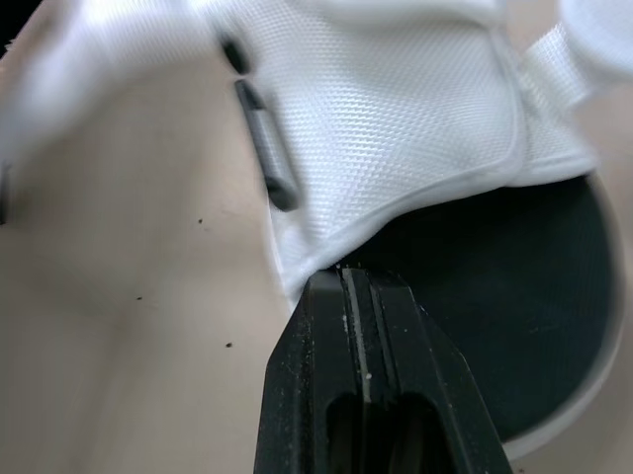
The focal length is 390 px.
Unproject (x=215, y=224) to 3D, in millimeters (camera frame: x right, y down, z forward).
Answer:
(-36, -5, 135)

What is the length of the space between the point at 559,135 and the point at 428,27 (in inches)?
1.89

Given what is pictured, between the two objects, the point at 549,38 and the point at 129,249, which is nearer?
the point at 549,38

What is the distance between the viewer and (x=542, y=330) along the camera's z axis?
94mm

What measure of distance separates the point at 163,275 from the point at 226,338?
31 mm

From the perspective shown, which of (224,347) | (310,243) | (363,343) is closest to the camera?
(363,343)

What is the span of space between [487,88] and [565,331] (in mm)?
64

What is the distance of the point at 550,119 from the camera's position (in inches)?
4.22

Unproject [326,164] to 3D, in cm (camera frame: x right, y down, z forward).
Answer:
(0.2, -1.7, 8.8)

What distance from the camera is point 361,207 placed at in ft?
0.28

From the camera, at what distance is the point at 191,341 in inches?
4.38

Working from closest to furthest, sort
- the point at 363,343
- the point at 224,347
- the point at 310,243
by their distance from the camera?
the point at 363,343 < the point at 310,243 < the point at 224,347

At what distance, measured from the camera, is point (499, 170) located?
0.300ft

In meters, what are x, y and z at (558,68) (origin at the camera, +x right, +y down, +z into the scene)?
(0.065, -0.046, 0.103)

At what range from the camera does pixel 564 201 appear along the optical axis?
0.11 metres

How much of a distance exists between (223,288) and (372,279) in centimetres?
6.1

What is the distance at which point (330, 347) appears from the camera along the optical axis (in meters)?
0.06

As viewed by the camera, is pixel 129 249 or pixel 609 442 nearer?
pixel 609 442

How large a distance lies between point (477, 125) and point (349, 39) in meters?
0.04

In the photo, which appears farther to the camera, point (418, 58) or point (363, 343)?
point (418, 58)

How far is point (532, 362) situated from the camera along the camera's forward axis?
0.09 m

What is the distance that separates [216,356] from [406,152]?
0.246 ft

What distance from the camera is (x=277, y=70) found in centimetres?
9.4
